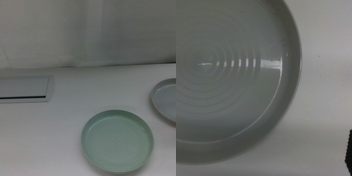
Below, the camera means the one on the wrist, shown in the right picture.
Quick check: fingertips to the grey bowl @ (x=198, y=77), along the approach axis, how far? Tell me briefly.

Approx. 99 millimetres.

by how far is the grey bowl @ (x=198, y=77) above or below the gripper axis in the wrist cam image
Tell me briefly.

Approximately 7 millimetres up.

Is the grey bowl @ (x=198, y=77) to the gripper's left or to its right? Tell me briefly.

The grey bowl @ (x=198, y=77)? left.

